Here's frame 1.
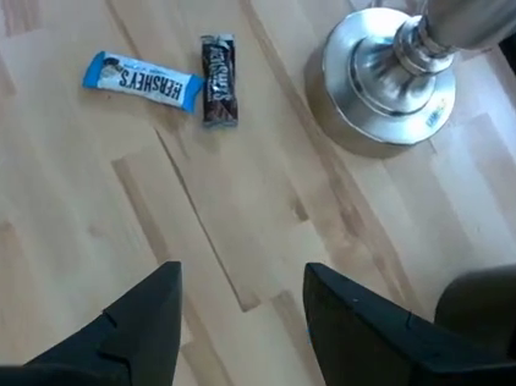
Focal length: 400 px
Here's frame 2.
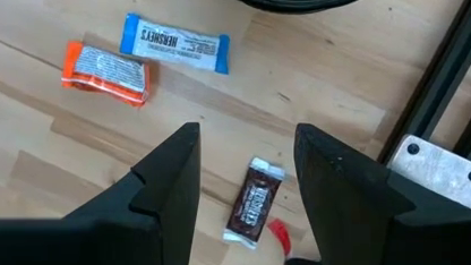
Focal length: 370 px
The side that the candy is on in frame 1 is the left.
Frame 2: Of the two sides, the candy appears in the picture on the left.
